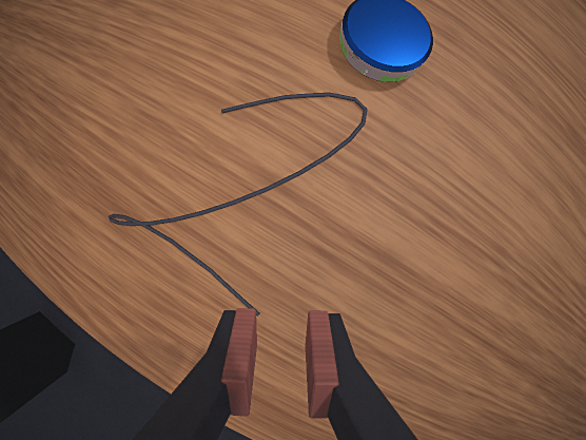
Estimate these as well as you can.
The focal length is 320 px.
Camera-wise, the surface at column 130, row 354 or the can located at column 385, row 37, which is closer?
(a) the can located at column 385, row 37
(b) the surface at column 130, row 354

(a) the can located at column 385, row 37

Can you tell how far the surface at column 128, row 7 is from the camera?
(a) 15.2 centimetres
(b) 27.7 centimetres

(b) 27.7 centimetres

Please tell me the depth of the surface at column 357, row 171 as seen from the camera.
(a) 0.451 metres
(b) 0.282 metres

(b) 0.282 metres

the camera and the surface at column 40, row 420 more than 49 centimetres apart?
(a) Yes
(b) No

(a) Yes

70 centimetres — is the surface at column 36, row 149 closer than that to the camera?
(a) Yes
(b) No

(a) Yes

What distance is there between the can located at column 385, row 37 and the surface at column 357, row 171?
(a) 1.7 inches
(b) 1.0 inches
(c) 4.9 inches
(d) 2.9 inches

(c) 4.9 inches

